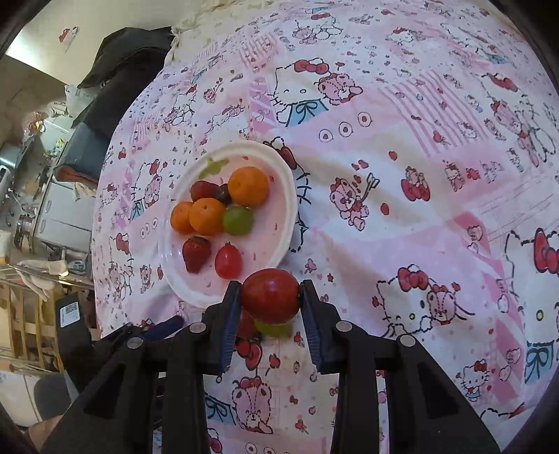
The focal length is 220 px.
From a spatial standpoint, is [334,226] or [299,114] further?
[299,114]

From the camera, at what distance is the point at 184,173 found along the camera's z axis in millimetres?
281

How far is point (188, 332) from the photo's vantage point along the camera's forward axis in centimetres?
7.2

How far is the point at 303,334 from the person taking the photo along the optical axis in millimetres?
172

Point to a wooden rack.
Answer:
[24, 314]

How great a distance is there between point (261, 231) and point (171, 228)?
0.447ft

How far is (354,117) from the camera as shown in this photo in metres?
0.181

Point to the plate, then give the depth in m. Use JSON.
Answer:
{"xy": [289, 195], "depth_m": 0.199}

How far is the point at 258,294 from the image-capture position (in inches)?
4.17

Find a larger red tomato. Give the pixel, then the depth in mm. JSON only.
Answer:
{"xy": [270, 295], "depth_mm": 104}

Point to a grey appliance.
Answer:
(59, 217)

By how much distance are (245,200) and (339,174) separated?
97mm

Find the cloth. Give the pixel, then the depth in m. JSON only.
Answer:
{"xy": [419, 174], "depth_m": 0.143}

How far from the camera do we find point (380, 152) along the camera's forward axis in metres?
0.163

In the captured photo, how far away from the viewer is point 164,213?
0.936 feet

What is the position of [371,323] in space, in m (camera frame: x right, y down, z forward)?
(0.077, 0.070, 0.142)

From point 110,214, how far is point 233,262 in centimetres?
34.7

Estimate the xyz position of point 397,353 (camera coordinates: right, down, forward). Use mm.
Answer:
(47, 45, 61)

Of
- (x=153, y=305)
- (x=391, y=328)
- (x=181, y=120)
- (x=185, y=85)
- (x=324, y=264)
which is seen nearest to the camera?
(x=391, y=328)

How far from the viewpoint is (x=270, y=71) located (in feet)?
0.891

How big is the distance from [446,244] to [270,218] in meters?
0.171
